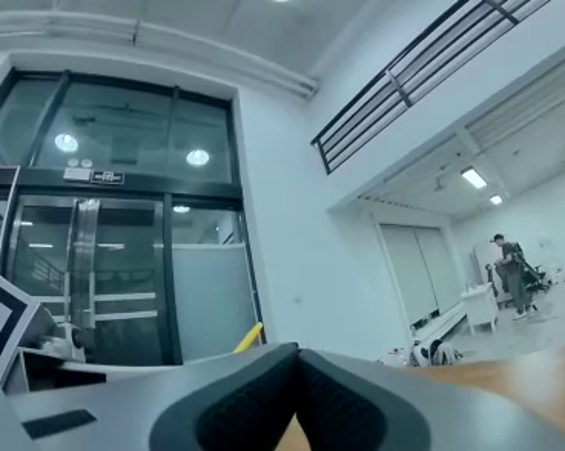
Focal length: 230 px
Question: When you look at this photo, can you tell me which of the two, the surface at (263, 244) or the surface at (211, 344), is positioned farther away from the camera that took it?
Answer: surface at (263, 244)

Question: When you look at this photo, can you tell me which of the two, the surface at (479, 330) or the surface at (191, 237), is positioned farther away from the camera that took it?
Answer: surface at (479, 330)

Question: When you look at this photo, can you tell me which of the two, the surface at (318, 75) or the surface at (346, 49), is positioned farther away from the camera that took it?
Answer: surface at (318, 75)

Question: Work out how far the surface at (318, 75) is from the surface at (355, 253). [m]
Answer: 3.18

Question: distance from camera to the surface at (355, 253), in m?
Answer: 3.14

